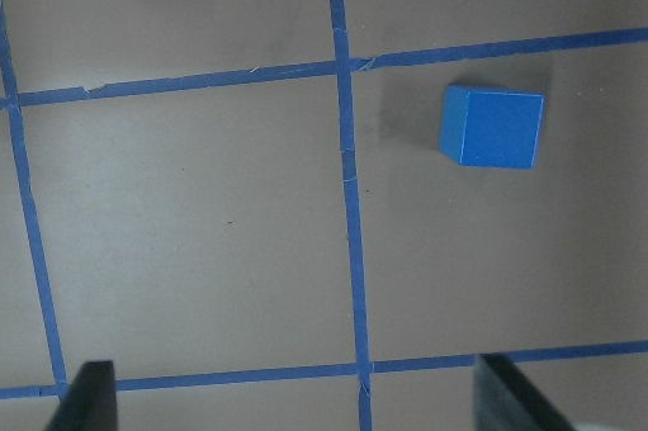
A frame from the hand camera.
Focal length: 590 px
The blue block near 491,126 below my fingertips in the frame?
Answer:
no
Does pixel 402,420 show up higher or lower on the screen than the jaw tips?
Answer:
lower
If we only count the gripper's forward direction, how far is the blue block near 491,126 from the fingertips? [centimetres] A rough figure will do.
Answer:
22 centimetres
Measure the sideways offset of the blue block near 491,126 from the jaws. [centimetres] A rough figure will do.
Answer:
right by 14 centimetres
